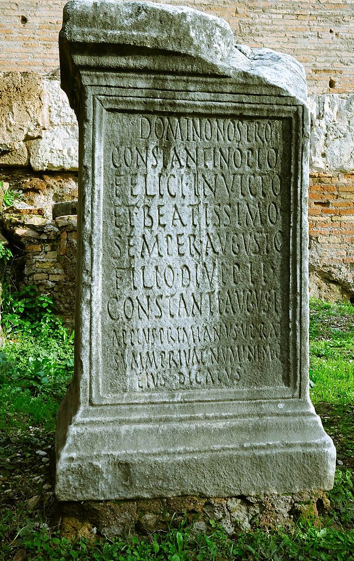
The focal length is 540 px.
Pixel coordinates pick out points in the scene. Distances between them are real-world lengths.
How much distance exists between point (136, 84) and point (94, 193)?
469 mm

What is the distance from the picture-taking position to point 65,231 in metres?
5.21

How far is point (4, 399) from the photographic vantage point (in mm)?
3386

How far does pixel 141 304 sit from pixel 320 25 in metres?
6.07

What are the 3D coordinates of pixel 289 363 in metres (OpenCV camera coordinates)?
(0.48, 0.36, 2.33)

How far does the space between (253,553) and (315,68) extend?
250 inches

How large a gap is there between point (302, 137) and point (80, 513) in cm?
177

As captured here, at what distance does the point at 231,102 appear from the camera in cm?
221

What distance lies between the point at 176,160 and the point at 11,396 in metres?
2.03

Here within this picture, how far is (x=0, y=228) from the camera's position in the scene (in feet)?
18.3

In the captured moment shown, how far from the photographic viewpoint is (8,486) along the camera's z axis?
8.13ft

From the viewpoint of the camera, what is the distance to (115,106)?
2.14 metres

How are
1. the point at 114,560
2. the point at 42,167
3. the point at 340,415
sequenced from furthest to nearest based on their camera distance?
the point at 42,167 → the point at 340,415 → the point at 114,560

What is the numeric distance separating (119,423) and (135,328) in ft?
1.24

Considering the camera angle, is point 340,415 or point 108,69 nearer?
point 108,69

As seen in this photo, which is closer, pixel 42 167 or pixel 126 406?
pixel 126 406

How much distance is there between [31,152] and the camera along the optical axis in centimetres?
660

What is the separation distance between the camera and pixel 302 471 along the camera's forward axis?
220 centimetres

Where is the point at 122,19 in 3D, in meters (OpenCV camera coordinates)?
(-0.21, -1.00, 2.03)

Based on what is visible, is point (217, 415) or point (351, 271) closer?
point (217, 415)

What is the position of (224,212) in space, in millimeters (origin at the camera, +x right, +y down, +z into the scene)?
(200, -283, 2246)

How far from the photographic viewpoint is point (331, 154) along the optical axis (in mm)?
7024

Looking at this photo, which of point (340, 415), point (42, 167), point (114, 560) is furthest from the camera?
point (42, 167)
